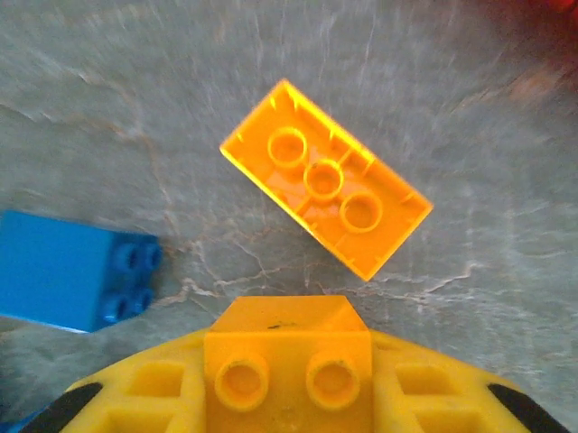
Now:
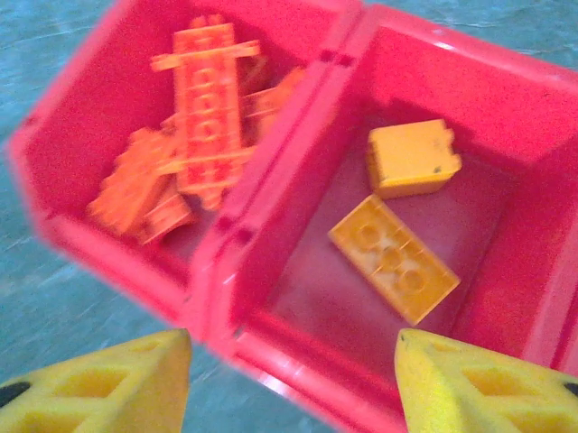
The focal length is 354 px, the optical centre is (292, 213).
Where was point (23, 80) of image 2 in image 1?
out of view
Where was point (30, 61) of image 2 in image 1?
out of view
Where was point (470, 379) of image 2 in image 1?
on the gripper
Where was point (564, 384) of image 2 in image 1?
on the gripper
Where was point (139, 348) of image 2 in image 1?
on the gripper
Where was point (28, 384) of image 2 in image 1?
on the gripper
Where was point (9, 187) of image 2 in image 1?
out of view
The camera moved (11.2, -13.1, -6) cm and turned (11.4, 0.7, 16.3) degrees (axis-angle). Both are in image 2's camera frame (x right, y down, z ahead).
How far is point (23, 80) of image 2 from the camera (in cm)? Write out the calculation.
In image 1: out of view, so can't triangulate
Depth by eye ≈ 27.7 cm
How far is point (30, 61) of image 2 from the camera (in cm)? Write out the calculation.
In image 1: out of view, so can't triangulate
Depth by eye ≈ 28.1 cm
